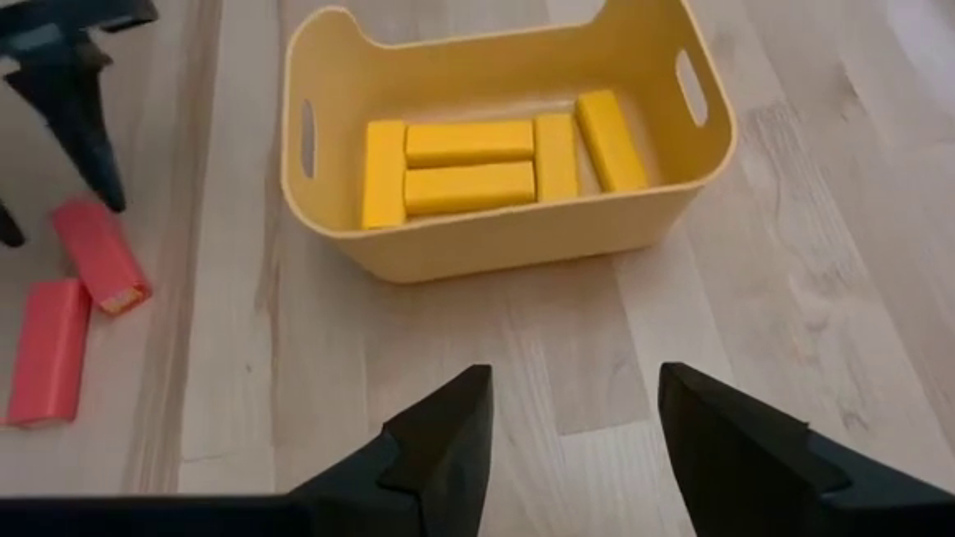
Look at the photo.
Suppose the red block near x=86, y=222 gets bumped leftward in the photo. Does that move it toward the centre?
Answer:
no
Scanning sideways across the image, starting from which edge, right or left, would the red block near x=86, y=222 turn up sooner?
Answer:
left
